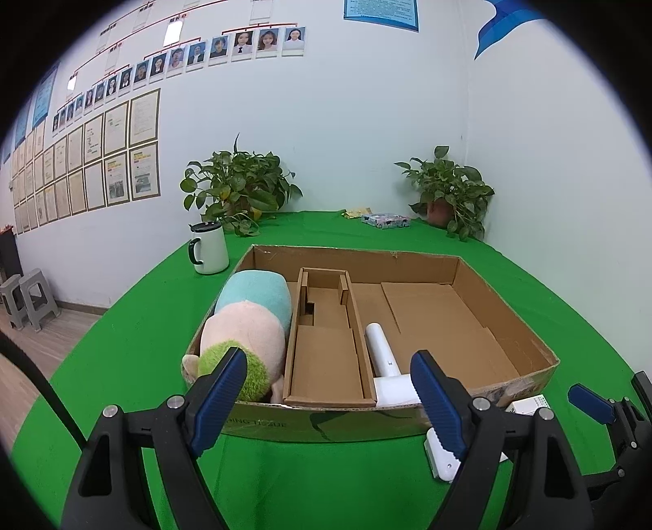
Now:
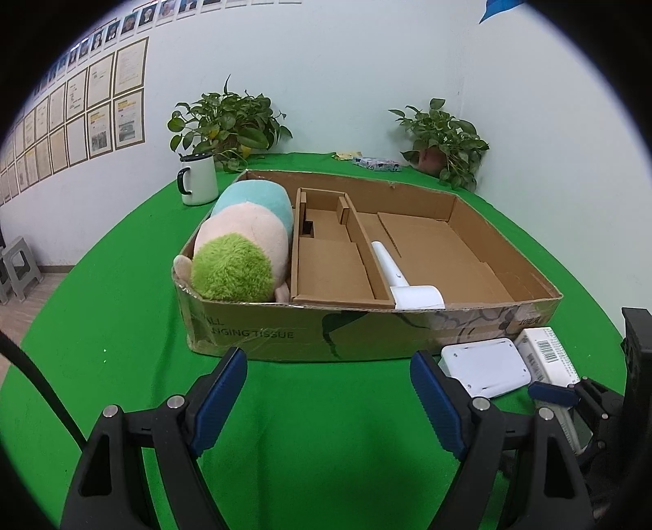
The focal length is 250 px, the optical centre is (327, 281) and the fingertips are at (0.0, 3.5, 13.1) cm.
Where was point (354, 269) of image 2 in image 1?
[346, 360]
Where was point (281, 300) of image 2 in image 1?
[277, 394]
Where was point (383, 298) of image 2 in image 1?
[367, 396]
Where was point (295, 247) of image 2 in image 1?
[292, 340]
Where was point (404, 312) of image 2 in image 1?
[383, 409]
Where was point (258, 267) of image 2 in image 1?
[254, 373]
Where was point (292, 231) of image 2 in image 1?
[290, 324]
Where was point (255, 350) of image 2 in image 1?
[255, 432]
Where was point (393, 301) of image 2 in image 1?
[375, 399]
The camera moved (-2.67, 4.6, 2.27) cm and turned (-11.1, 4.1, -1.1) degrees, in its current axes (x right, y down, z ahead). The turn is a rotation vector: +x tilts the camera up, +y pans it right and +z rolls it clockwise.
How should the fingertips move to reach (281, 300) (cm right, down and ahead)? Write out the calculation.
In image 1: (277, 394)
Lens distortion: too large to triangulate
Estimated depth ≈ 19.9 cm
Right of the camera = (x − centre x) × depth / focal length = (281 − 327) × 19.9 / 250 = -3.7 cm
Down from the camera = (y − centre y) × depth / focal length = (300 − 281) × 19.9 / 250 = 1.5 cm
Offset = (right, down, depth) − fingertips = (-3.7, 1.5, 19.9) − (0.0, 3.5, 13.1) = (-3.7, -2.0, 6.8) cm
Would closing now pinch that exact spot? no
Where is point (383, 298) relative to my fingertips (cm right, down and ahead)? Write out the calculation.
In image 1: (367, 396)
Lens distortion: too large to triangulate
Estimated depth ≈ 20.1 cm
Right of the camera = (x − centre x) × depth / focal length = (383 − 327) × 20.1 / 250 = 4.5 cm
Down from the camera = (y − centre y) × depth / focal length = (298 − 281) × 20.1 / 250 = 1.4 cm
Offset = (right, down, depth) − fingertips = (4.5, 1.4, 20.1) − (0.0, 3.5, 13.1) = (4.5, -2.1, 7.0) cm
Would closing now pinch that exact spot? no
